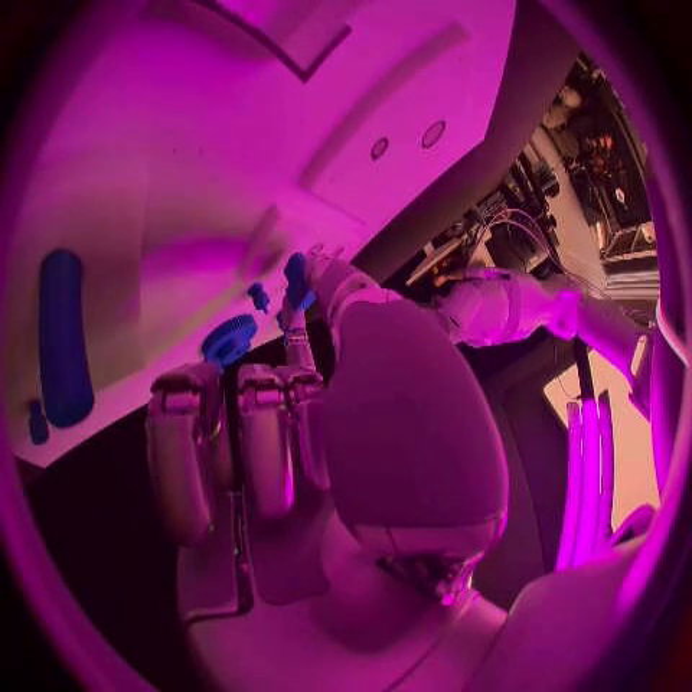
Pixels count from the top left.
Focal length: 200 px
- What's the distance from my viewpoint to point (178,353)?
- I'd estimate 138 mm.
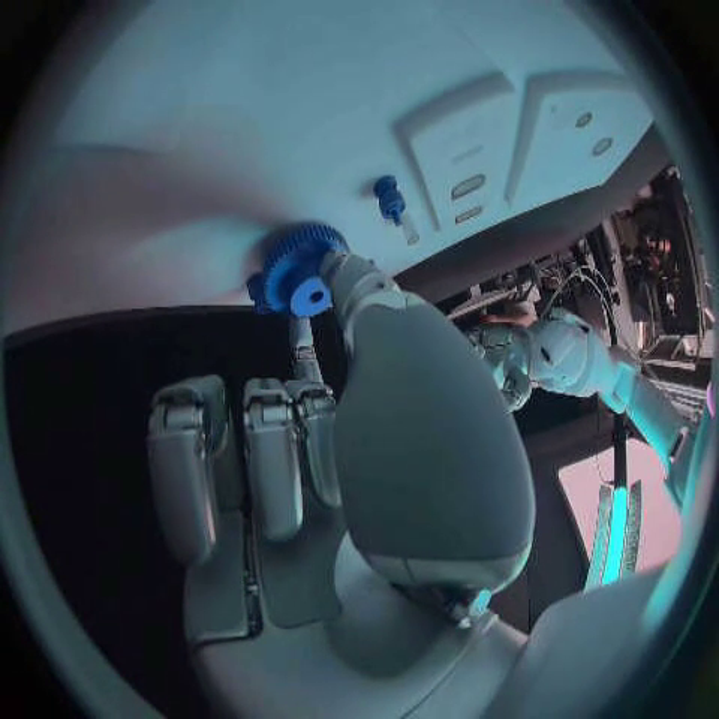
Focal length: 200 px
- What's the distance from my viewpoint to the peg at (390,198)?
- I'd estimate 93 mm.
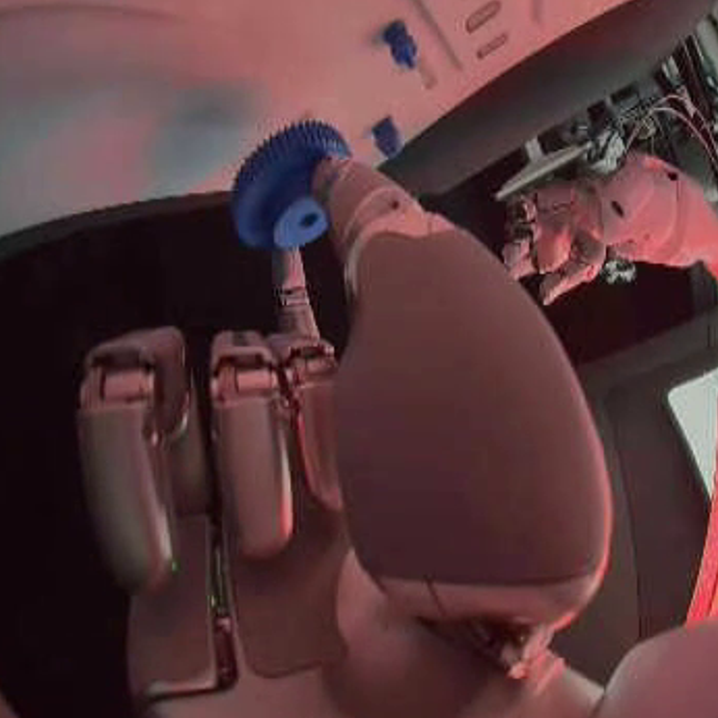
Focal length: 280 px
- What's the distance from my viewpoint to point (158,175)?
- I'd estimate 119 mm.
